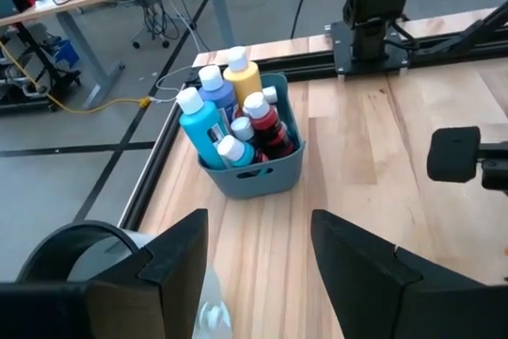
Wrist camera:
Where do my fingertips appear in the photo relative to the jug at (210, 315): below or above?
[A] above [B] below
A
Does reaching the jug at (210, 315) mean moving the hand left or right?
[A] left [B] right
A
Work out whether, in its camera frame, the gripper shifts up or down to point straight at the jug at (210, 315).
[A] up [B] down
B
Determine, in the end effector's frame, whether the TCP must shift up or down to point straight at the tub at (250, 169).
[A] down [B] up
A
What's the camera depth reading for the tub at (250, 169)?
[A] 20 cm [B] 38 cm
B
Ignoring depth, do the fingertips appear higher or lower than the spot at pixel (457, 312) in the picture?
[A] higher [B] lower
A
